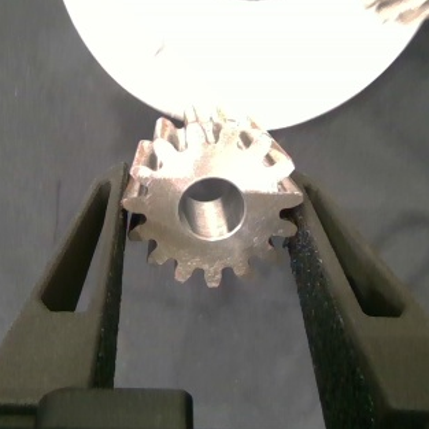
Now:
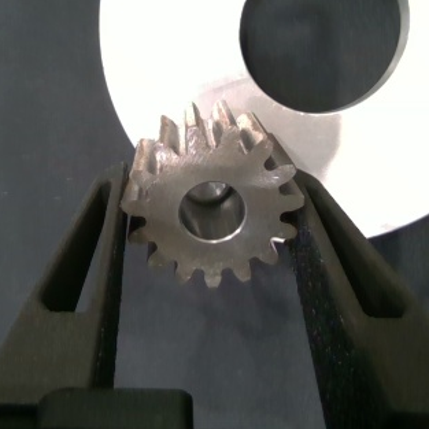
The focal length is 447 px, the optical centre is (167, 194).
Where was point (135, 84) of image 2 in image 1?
out of view
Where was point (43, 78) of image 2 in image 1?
out of view
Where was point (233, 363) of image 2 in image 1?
hidden
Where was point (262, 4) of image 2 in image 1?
out of view
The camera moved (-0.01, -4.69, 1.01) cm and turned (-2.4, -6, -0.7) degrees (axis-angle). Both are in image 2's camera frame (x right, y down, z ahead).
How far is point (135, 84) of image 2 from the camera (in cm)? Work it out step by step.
Same point in image 1: out of view, so can't triangulate
Depth ≈ 14.3 cm
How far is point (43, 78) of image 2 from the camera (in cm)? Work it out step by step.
Same point in image 1: out of view, so can't triangulate
Depth ≈ 15.2 cm
